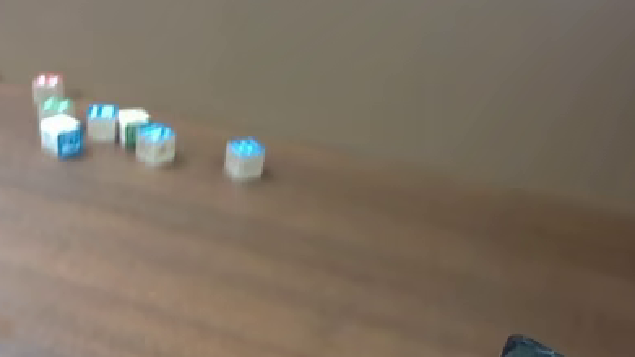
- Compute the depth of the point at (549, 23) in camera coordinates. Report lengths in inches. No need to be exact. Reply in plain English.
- Roughly 21 inches from the viewpoint.
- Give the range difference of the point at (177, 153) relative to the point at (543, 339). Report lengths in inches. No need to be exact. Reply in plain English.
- About 6 inches further away.
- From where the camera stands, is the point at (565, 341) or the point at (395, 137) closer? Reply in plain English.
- The point at (565, 341) is closer to the camera.
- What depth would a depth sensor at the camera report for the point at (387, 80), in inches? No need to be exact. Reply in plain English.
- Somewhere near 23 inches.
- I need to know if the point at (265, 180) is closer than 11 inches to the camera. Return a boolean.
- false
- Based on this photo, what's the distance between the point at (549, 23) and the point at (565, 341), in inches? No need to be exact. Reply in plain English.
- My estimate is 12 inches.
